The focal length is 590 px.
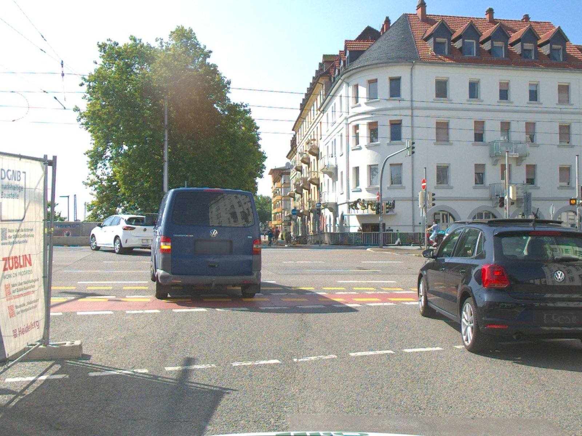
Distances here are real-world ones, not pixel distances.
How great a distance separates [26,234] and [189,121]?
1577 inches

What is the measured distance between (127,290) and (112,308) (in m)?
2.54

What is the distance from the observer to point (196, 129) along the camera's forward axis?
45918mm

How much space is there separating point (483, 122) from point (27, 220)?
47.9m

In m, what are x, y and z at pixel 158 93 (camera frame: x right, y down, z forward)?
(-10.45, -9.41, 46.39)

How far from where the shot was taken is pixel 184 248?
9728mm

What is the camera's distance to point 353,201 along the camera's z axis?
5062cm

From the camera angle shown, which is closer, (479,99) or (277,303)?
(277,303)

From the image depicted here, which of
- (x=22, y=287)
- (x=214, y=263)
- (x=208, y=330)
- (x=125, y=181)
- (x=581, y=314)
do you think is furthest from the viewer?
(x=125, y=181)

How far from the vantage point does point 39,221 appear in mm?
5822

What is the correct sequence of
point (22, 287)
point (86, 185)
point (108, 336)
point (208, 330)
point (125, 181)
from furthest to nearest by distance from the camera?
point (86, 185) → point (125, 181) → point (208, 330) → point (108, 336) → point (22, 287)

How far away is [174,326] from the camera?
7.88 meters

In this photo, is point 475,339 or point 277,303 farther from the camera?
point 277,303

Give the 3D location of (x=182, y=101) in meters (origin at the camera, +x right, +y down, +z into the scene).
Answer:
(-7.84, -8.03, 42.44)

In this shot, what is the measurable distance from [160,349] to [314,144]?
6464 cm

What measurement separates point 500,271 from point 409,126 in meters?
43.0

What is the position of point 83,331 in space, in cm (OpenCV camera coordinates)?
(-261, 136, 741)

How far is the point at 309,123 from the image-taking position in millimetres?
78841

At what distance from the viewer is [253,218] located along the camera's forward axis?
1006 cm

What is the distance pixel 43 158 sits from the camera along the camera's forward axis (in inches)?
233

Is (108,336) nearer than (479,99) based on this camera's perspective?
Yes

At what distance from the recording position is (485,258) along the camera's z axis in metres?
6.67

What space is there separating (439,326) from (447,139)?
139 ft
